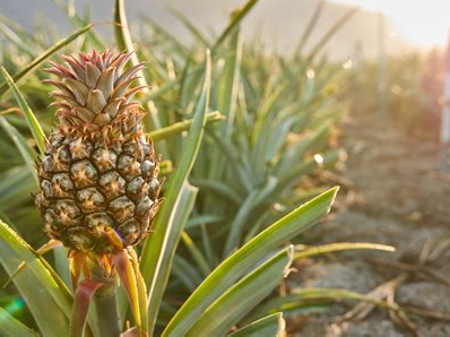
Side to side, the width of the pineapple crown at pixel (96,95) is about 0.11 meters.
Between the green leaf at pixel (171,208) and the pineapple crown at pixel (96,95), the more distant from the lens is the green leaf.
The object referred to as the pineapple is roughly 0.22 meters long.
